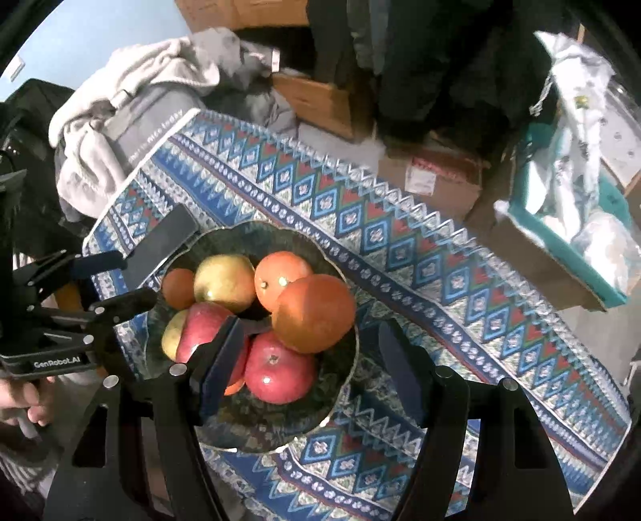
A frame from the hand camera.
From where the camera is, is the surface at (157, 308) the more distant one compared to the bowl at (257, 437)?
yes
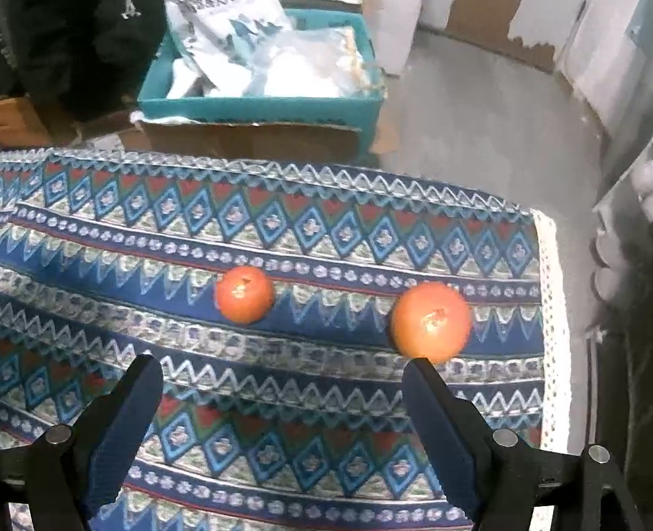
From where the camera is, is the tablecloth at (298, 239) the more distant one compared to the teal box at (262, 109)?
no
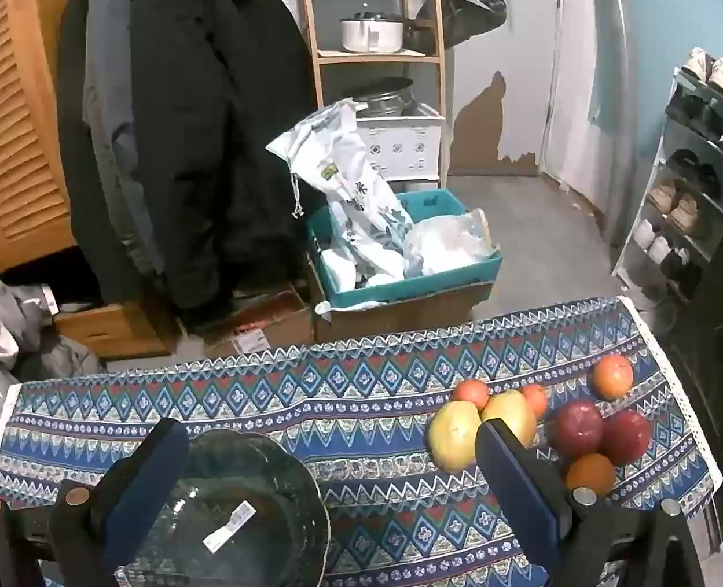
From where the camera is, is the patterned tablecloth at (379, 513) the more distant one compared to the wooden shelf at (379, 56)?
no
